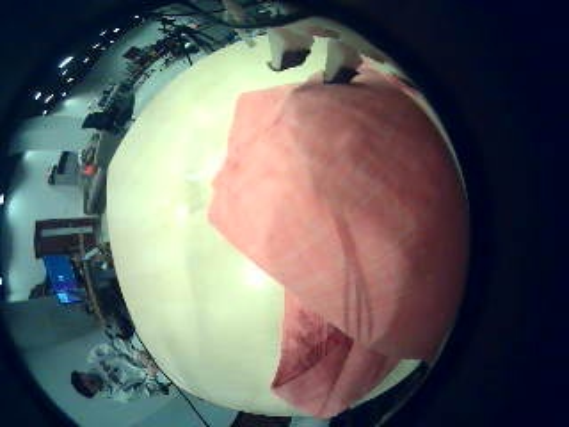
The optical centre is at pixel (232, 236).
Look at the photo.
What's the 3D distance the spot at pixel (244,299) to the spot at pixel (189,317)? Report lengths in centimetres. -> The straight-line distance between the spot at pixel (244,299) and the spot at pixel (189,317) is 9.5 cm.
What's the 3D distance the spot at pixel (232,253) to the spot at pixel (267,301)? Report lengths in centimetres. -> The straight-line distance between the spot at pixel (232,253) and the spot at pixel (267,301) is 5.6 cm.
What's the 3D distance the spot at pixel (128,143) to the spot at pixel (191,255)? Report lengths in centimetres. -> The straight-line distance between the spot at pixel (128,143) and the spot at pixel (191,255) is 35.5 cm.
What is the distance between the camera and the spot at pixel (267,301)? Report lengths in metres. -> In camera coordinates, the spot at pixel (267,301) has a depth of 0.112 m.
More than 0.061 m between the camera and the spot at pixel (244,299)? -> yes
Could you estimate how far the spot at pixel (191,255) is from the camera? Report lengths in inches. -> The distance from the camera to the spot at pixel (191,255) is 5.8 in.
